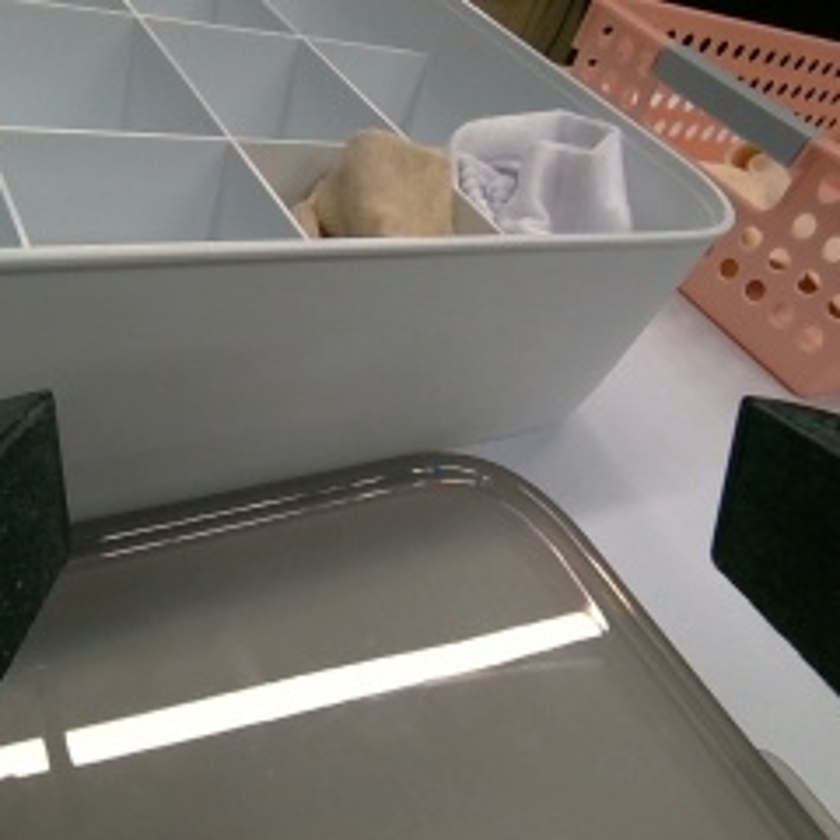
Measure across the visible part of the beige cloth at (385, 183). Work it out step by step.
Real size ≈ 3.6 cm
Edges: (320, 183), (449, 183)
Size in pixels = 449 - 320 = 129 px
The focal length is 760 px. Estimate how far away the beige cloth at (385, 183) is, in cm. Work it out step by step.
Distance from the camera = focal length * real size / size in pixels = 760 * 3.6 / 129 = 21.2 cm
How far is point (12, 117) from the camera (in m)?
0.246
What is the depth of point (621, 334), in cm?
20.9
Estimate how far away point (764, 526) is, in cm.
8.7
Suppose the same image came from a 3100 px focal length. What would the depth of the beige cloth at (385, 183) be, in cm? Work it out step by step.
Distance from the camera = focal length * real size / size in pixels = 3100 * 3.6 / 129 = 86.5 cm
